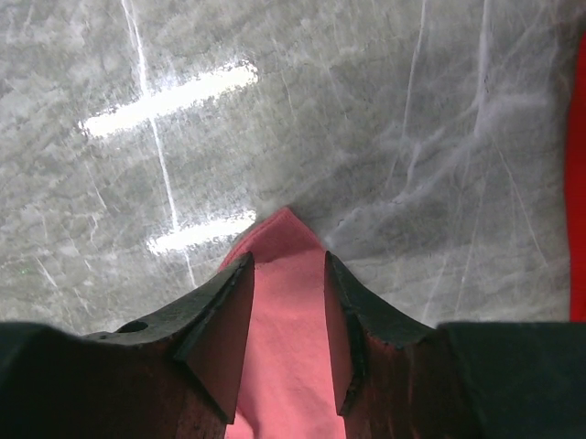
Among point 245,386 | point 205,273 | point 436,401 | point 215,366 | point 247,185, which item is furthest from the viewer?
point 245,386

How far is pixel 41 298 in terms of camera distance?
18.3 cm

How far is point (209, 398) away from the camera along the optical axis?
0.266 feet

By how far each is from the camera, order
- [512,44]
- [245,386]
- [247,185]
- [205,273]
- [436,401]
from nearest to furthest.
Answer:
[436,401]
[512,44]
[247,185]
[205,273]
[245,386]

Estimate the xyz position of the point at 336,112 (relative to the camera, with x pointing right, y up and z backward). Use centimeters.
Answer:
(1.3, 3.7, -12.6)

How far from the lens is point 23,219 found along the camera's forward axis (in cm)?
16.1

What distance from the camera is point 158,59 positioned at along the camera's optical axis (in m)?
0.123

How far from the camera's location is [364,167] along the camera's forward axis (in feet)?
0.441

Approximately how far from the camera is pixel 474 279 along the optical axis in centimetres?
15.2

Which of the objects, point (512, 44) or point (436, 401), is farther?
point (512, 44)

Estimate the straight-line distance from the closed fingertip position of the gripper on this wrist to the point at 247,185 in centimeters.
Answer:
3.6

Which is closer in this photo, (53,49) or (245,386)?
(53,49)

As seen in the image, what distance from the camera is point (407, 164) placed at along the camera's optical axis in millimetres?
132

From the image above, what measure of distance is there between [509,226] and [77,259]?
19.0 cm

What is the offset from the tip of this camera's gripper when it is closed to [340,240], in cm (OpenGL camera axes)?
(2.2, 0.9, 0.0)

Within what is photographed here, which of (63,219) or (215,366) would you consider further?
(63,219)

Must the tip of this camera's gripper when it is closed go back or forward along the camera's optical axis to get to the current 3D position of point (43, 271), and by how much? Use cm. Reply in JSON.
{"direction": "forward", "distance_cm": 2.5}

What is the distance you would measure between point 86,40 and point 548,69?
0.505 feet

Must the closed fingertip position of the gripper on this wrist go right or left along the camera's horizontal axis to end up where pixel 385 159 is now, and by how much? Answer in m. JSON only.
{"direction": "right", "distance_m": 0.037}

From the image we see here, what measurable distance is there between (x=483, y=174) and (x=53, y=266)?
0.640 feet

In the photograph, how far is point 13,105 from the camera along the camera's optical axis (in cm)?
13.6

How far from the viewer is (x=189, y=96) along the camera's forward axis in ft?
0.421

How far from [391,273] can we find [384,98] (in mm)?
74

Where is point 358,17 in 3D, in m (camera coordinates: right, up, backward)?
(0.018, 0.063, -0.112)

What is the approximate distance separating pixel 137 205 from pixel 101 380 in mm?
119

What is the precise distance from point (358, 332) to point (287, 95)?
0.086 meters

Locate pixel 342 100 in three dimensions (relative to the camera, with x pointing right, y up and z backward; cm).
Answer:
(1.5, 4.1, -12.4)
